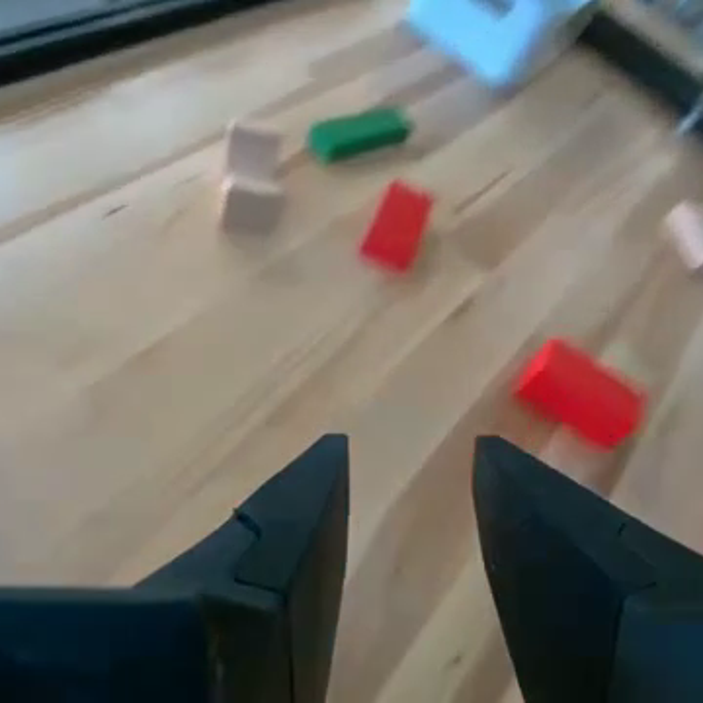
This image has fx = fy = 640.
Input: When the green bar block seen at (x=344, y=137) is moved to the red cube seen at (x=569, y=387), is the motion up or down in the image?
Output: Down
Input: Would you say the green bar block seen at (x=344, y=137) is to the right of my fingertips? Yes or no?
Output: No
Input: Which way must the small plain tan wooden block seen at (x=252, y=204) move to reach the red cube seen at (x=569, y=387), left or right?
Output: Right
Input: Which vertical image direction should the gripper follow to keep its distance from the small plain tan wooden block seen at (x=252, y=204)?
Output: Down
